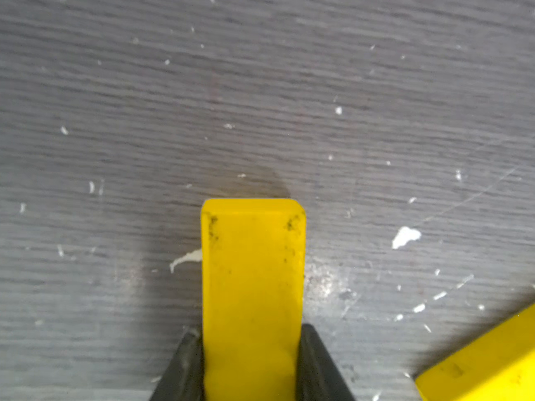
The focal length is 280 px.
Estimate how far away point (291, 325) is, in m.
0.07
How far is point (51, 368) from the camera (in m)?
0.09
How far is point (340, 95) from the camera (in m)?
0.09
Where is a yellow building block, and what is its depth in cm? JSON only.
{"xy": [273, 237], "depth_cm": 7.0}
